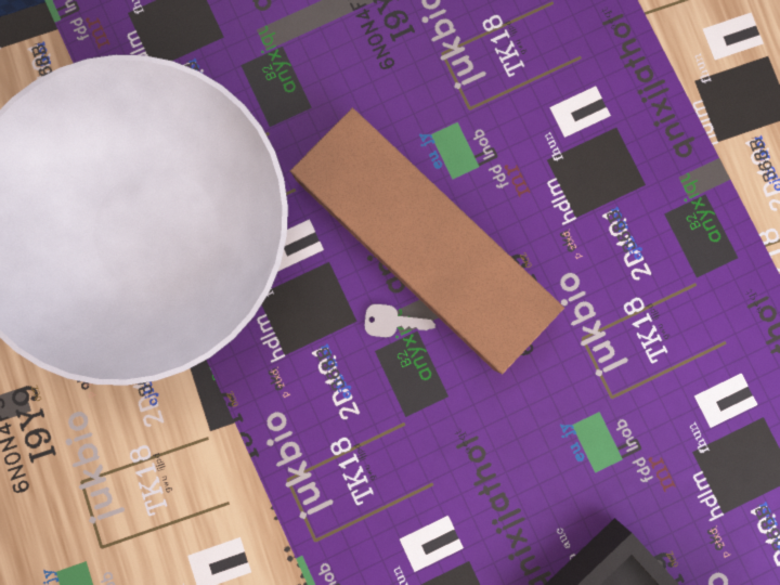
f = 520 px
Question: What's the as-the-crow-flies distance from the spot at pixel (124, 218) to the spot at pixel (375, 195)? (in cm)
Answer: 16.2cm

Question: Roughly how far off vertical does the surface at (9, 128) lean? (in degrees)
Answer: 26 deg

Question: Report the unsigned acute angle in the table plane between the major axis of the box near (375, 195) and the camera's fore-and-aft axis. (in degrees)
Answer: 47 deg

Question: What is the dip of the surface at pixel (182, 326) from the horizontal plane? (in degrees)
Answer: 40 deg

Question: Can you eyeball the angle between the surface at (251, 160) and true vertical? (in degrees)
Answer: 39 deg

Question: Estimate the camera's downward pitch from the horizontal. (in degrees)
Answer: 87 deg

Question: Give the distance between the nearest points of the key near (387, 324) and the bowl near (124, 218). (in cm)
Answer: 6.6cm

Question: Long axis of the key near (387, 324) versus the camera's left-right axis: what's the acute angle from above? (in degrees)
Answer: 6 deg

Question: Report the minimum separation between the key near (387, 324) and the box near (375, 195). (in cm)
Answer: 0.4cm

